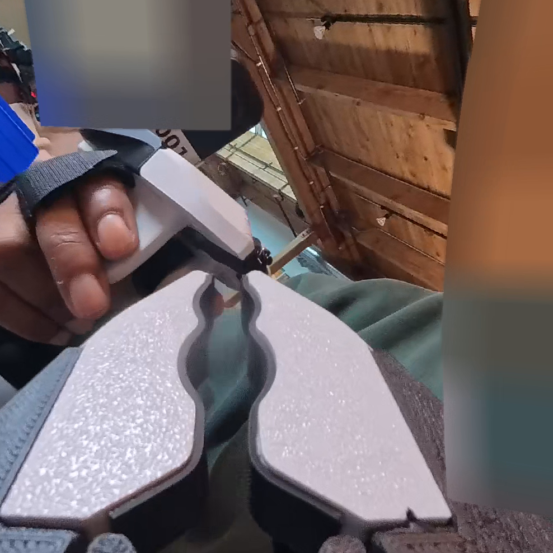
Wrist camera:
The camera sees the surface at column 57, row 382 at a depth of 0.08 metres.
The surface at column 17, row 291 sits 0.19 metres from the camera.
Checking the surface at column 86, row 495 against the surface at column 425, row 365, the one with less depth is the surface at column 86, row 495.
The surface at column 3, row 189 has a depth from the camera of 0.20 metres.
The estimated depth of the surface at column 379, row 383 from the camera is 0.09 metres.
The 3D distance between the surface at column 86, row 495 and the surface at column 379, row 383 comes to 0.06 metres.
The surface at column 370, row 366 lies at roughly 0.09 metres from the camera.
